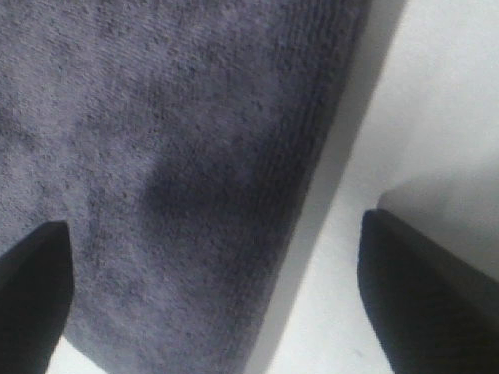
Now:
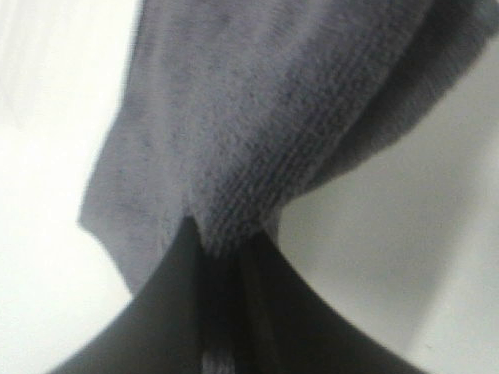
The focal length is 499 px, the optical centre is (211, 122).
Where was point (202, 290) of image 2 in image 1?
on the gripper
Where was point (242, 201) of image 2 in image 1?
moved
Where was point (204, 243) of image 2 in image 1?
on the gripper
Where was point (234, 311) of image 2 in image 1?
on the gripper
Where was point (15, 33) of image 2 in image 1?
out of view
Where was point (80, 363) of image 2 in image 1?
on the gripper
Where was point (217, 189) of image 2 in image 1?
moved
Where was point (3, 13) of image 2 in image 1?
out of view
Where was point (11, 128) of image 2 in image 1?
out of view
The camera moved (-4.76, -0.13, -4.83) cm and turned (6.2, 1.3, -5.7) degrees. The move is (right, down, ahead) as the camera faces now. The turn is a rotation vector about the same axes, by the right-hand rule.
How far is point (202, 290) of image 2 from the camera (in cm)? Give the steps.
Same point in image 1: it moves with the camera, so can't triangulate
Depth by eye ≈ 9.3 cm
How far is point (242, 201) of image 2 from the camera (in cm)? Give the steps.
Same point in image 1: it moved, so can't triangulate
Depth by eye ≈ 10.5 cm
